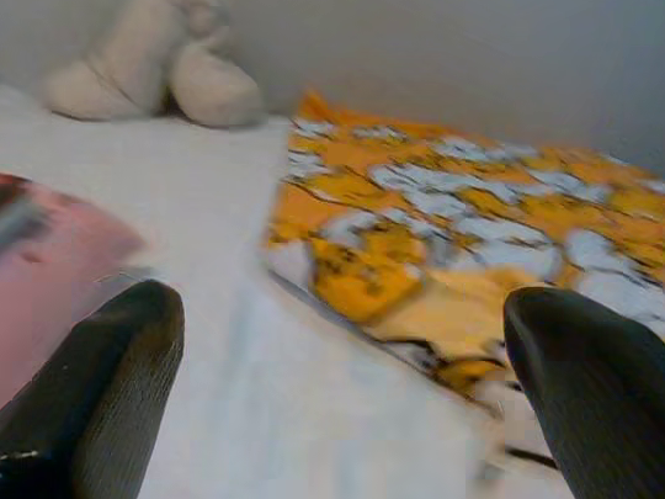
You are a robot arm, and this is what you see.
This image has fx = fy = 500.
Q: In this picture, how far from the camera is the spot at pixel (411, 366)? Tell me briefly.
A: The spot at pixel (411, 366) sits about 16 inches away.
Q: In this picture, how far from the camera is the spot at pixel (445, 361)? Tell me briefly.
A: The spot at pixel (445, 361) sits about 15 inches away.
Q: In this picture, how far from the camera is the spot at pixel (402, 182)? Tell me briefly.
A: The spot at pixel (402, 182) sits about 33 inches away.
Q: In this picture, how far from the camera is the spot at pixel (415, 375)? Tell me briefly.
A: The spot at pixel (415, 375) sits about 16 inches away.
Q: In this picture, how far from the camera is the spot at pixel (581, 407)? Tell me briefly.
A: The spot at pixel (581, 407) sits about 3 inches away.
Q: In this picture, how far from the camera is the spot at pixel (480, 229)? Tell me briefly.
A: The spot at pixel (480, 229) sits about 27 inches away.
